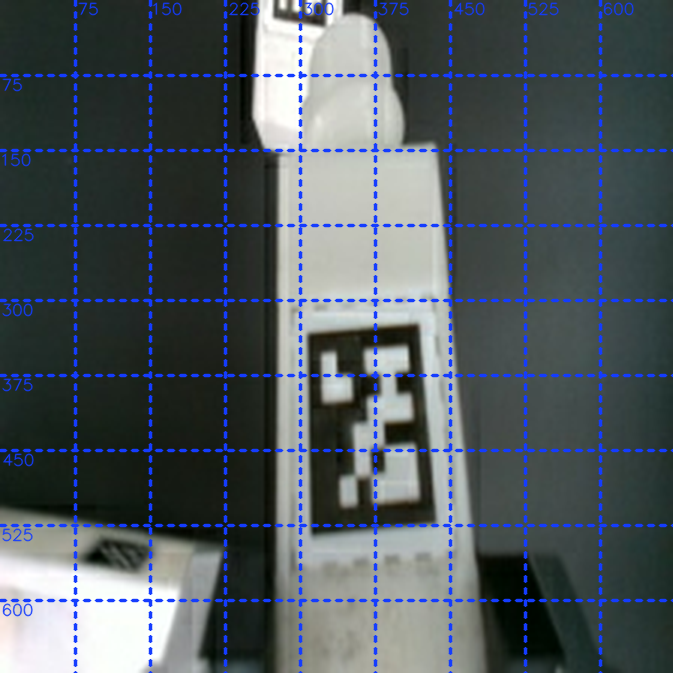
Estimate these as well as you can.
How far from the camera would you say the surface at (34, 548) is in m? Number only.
0.180

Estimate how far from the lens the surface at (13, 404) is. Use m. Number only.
0.199

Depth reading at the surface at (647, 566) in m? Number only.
0.210

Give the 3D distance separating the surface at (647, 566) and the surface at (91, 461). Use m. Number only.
0.242

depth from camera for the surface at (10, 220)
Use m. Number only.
0.201

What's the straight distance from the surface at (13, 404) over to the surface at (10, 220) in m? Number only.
0.044

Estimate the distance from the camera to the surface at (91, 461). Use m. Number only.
0.199

